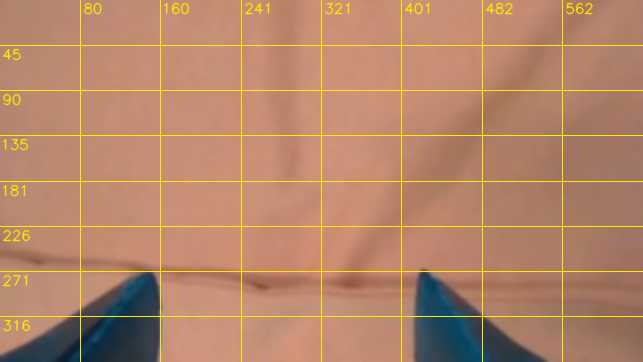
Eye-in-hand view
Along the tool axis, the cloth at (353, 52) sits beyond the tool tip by 4.7 in.
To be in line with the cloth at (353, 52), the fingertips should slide 0.7 in to the right.
